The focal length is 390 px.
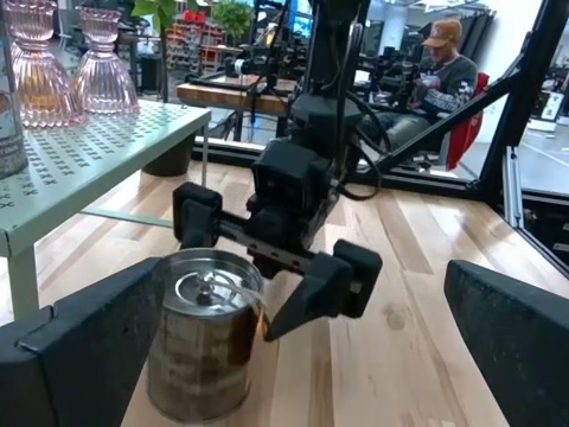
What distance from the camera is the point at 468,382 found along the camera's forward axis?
12.70 inches

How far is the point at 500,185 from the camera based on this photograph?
74.3 cm

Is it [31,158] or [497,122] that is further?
[497,122]

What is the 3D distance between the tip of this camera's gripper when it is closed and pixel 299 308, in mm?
172

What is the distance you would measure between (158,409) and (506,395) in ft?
0.775

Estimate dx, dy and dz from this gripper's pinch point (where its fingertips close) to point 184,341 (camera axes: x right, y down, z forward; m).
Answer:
(-0.065, 0.054, 0.110)

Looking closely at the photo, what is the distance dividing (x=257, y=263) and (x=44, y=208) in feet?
0.644

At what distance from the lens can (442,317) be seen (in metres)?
0.402

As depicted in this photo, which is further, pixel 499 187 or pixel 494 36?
pixel 494 36

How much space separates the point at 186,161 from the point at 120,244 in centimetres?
28.3

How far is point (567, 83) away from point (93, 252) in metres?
4.477

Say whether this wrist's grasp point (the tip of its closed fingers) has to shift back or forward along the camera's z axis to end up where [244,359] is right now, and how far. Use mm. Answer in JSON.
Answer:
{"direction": "forward", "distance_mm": 140}

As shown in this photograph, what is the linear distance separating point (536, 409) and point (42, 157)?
0.900 feet

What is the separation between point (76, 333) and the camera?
0.216ft

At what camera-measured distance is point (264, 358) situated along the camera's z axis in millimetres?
314

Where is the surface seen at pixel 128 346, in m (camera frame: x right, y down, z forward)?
(-0.035, 0.030, 0.085)

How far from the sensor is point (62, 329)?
0.065 m

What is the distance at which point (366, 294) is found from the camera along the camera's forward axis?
0.993ft

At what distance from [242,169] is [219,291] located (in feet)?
1.834

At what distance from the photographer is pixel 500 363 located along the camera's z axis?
86 mm

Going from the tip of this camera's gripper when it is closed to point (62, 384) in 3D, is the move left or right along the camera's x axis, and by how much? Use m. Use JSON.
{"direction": "left", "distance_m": 0.044}

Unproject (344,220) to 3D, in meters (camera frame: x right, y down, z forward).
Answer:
(0.092, 0.010, 0.602)

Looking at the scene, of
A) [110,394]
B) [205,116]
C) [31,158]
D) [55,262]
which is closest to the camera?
[110,394]

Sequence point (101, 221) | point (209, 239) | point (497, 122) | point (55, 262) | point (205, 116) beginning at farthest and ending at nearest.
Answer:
1. point (497, 122)
2. point (101, 221)
3. point (205, 116)
4. point (55, 262)
5. point (209, 239)

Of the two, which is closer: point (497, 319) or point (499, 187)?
point (497, 319)

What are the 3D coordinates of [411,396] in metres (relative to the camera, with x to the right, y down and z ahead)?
(0.099, 0.143, 0.300)

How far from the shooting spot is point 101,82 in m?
0.366
